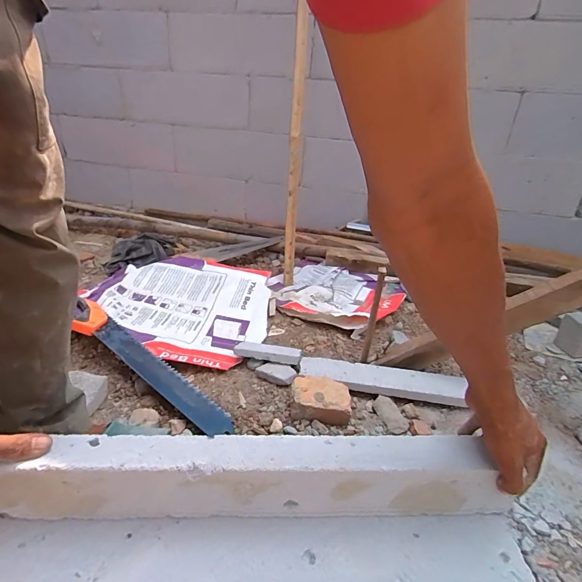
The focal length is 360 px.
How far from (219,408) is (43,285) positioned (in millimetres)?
382

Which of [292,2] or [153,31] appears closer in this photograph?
[292,2]

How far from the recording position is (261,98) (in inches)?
57.26

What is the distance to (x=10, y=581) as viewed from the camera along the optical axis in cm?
33.6

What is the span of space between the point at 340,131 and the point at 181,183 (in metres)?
0.763

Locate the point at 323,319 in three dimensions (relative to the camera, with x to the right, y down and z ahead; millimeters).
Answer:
(89, 78, 963)

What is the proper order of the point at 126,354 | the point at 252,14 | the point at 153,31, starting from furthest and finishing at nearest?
the point at 153,31
the point at 252,14
the point at 126,354

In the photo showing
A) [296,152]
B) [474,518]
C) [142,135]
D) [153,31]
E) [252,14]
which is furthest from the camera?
[142,135]

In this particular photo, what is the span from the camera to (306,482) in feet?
1.264

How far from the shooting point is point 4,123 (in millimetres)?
327

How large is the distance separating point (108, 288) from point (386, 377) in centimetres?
71.5

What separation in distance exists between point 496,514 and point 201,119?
166.7cm

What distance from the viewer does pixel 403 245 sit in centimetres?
25.9

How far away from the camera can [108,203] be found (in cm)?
180.1

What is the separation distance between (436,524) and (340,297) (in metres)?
0.739

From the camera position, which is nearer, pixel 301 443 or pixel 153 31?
pixel 301 443

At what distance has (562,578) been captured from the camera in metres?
0.445

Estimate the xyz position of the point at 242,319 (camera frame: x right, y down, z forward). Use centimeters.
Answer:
(-12.6, 7.4, 93.7)

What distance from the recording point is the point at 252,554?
377 millimetres

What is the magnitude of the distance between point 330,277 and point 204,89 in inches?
39.62

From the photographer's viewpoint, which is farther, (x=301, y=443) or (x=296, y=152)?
(x=296, y=152)

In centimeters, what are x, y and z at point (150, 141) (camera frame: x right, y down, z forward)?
(-65.2, -69.7, 167.6)

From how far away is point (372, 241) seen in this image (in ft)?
4.508
